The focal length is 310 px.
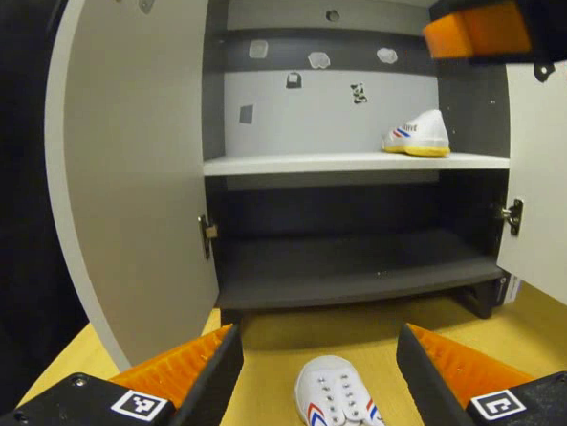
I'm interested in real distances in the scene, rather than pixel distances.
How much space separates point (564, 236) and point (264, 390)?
0.455 metres

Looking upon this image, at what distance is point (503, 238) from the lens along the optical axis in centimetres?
38.8

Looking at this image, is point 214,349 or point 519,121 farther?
point 519,121

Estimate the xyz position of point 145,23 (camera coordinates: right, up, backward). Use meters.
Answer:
(-0.112, 0.161, -0.173)

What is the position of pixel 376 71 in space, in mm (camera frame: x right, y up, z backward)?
(195, 350, -575)

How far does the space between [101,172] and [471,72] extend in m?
0.593

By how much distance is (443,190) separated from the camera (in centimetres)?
60.4

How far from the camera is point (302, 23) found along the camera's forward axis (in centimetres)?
54.0

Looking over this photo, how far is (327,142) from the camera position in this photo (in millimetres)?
625

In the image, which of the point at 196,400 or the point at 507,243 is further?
the point at 507,243

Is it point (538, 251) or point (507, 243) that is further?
point (507, 243)

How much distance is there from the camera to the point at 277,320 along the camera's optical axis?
521 mm

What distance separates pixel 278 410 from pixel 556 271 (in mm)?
412

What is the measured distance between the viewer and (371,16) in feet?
1.747

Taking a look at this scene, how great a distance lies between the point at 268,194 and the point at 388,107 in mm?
339

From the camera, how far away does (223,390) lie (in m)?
0.111

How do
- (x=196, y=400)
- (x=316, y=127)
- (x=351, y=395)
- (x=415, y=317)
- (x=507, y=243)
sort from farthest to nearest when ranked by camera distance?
(x=316, y=127) → (x=415, y=317) → (x=507, y=243) → (x=351, y=395) → (x=196, y=400)

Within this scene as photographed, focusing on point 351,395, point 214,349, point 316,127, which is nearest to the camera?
point 214,349

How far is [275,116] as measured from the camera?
0.604 metres

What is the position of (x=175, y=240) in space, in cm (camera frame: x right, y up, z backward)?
(-10.3, -3.0, -27.6)

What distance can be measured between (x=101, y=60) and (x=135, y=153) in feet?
0.269

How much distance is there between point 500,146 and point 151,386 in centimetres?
53.3

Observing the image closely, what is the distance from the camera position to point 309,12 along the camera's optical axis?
1.745 ft
